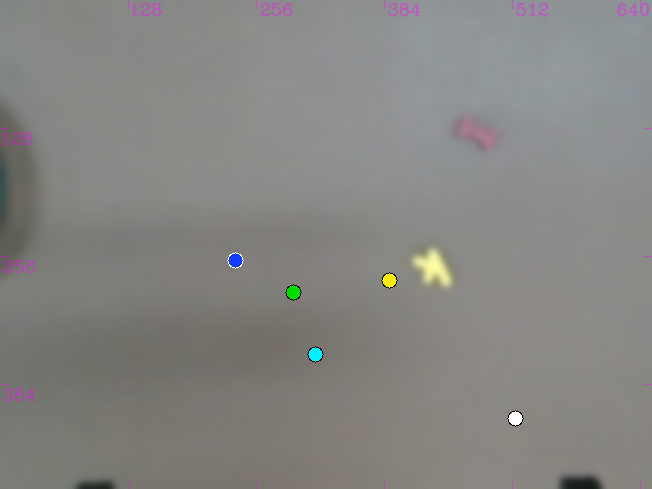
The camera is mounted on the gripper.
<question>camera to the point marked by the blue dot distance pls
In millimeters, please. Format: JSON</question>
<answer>{"value_mm": 598}</answer>
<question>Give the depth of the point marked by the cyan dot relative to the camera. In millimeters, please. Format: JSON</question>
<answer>{"value_mm": 608}</answer>
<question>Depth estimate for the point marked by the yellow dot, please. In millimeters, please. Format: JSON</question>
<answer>{"value_mm": 592}</answer>
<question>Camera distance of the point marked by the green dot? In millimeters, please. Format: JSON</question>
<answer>{"value_mm": 599}</answer>
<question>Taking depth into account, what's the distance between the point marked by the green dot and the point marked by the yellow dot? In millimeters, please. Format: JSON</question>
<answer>{"value_mm": 75}</answer>
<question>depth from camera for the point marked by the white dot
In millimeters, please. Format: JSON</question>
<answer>{"value_mm": 604}</answer>
